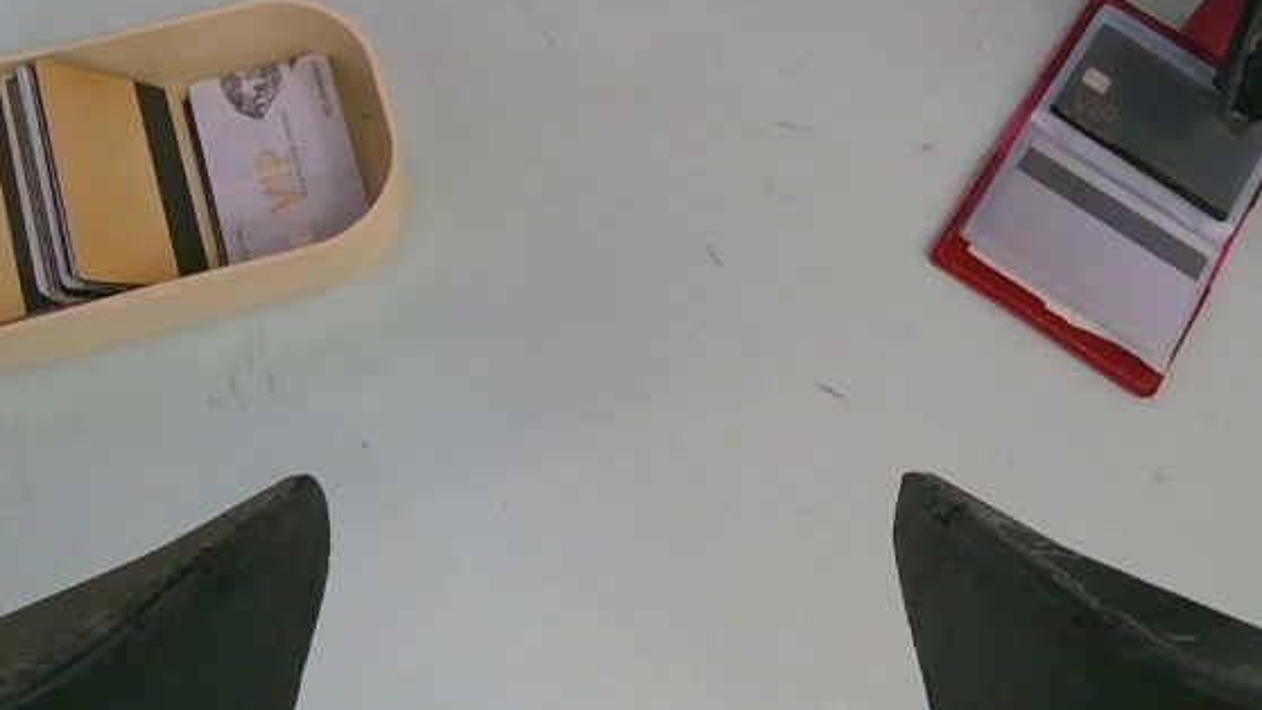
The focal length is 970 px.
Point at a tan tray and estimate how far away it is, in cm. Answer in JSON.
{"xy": [173, 53], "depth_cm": 35.9}
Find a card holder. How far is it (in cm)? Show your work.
Position in the image: (1091, 229)
Edge pixels: (1009, 123), (1225, 256)
Span in the image = sqrt((1225 - 1009)^2 + (256 - 123)^2) = 254 px
Real span: about 10.1 cm
Distance = focal length * real span / span in the image = 970 * 10.1 / 254 = 38.6 cm
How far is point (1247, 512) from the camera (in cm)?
37.7
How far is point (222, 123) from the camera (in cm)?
36.7
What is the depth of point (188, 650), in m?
0.100
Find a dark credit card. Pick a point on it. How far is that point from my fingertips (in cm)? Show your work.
Where the fingertips would meet: at (609, 495), depth: about 14.9 cm
Dark credit card: at (1131, 98), depth: about 40.4 cm
Forward = object depth - fingertip depth = 40.4 - 14.9 = 25.5 cm
Right of the fingertips: about 21.6 cm
Down from the fingertips: about -13.5 cm
Straight-line distance = sqrt(forward^2 + right^2 + down^2) = sqrt(25.5^2 + 21.6^2 + (-13.5)^2) = 36.0 cm
